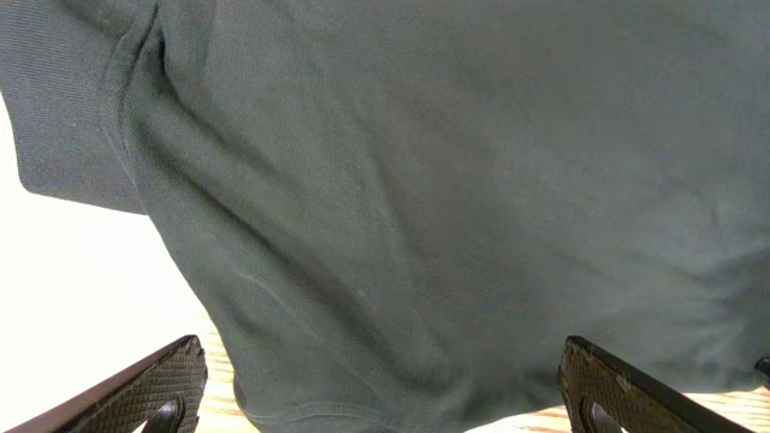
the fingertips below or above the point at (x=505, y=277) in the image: below
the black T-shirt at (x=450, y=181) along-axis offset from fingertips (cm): 15
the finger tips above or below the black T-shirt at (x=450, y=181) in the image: below
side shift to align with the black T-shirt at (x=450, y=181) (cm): 4 right
